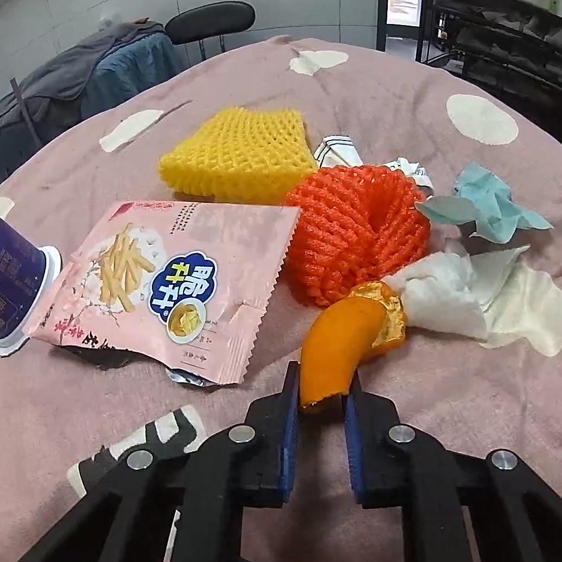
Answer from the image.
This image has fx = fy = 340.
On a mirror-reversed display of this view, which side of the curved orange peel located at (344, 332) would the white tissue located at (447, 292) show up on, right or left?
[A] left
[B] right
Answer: [A]
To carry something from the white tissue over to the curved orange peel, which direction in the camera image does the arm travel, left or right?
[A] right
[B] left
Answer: [B]
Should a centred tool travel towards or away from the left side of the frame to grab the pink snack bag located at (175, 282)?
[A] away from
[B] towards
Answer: [B]
